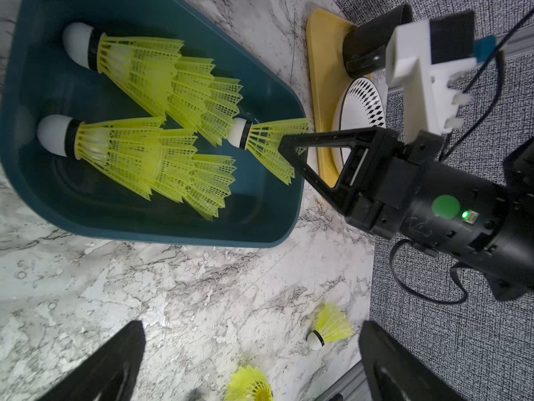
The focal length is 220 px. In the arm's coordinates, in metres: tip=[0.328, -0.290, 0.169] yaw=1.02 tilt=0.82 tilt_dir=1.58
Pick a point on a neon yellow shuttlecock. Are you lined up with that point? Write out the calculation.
Neon yellow shuttlecock: at (249, 386)
Going straight down, the gripper lands at: (135, 253)
Gap right in the picture ≈ 0.134 m
Gap up in the picture ≈ -0.195 m
Picture right, in the arm's axes = (cos(yaw), sin(yaw)) = (cos(1.02), sin(1.02)) = (0.523, 0.852)
Picture up, in the arm's axes = (-sin(yaw), cos(yaw)) = (-0.852, 0.523)
Move = gap right × picture right + gap up × picture up = 0.134 × (0.523, 0.852) + (-0.195) × (-0.852, 0.523) = (0.236, 0.012) m
Goal = tip + move = (0.328, -0.290) + (0.236, 0.012) = (0.564, -0.278) m
Length of the move = √(0.236² + 0.012²) = 0.236 m
Lined up (within 0.02 m)? 0.236 ≥ 0.02, so no
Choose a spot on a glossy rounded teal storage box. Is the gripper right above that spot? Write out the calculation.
Glossy rounded teal storage box: at (68, 192)
Going straight down, the gripper lands at: (135, 253)
Gap right in the picture ≈ -0.047 m
Gap up in the picture ≈ 0.053 m
Picture right, in the arm's axes = (cos(yaw), sin(yaw)) = (cos(1.02), sin(1.02)) = (0.523, 0.852)
Picture up, in the arm's axes = (-sin(yaw), cos(yaw)) = (-0.852, 0.523)
Move = gap right × picture right + gap up × picture up = -0.047 × (0.523, 0.852) + 0.053 × (-0.852, 0.523) = (-0.070, -0.012) m
Goal = tip + move = (0.328, -0.290) + (-0.070, -0.012) = (0.258, -0.302) m
Length of the move = √((-0.070)² + (-0.012)²) = 0.071 m
Lined up (within 0.02 m)? 0.071 ≥ 0.02, so no
